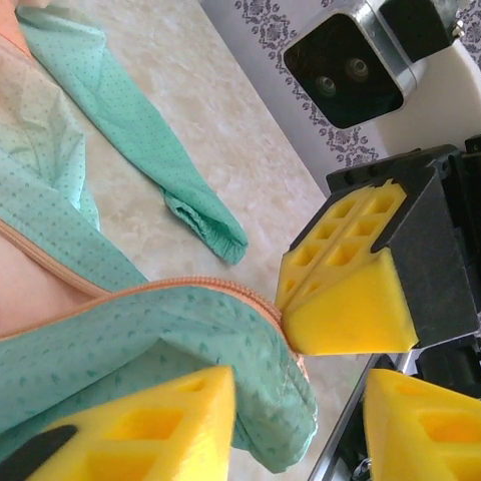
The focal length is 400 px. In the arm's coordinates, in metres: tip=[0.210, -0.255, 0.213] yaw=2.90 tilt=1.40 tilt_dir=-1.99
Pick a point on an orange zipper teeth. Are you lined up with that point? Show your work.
Orange zipper teeth: at (26, 246)
Where the gripper would land if lowered straight down: (249, 411)
Offset right in the picture ≈ -0.064 m
Offset up in the picture ≈ 0.129 m
Picture right, in the arm's axes = (cos(yaw), sin(yaw)) = (cos(2.90), sin(2.90)) = (-0.971, 0.239)
Picture up, in the arm's axes = (-sin(yaw), cos(yaw)) = (-0.239, -0.971)
Move = offset right × picture right + offset up × picture up = -0.064 × (-0.971, 0.239) + 0.129 × (-0.239, -0.971) = (0.031, -0.141) m
Goal = tip + move = (0.210, -0.255) + (0.031, -0.141) = (0.241, -0.396) m
Length of the move = √(0.031² + (-0.141)²) = 0.144 m
Lined up (within 0.02 m)? 0.144 ≥ 0.02, so no
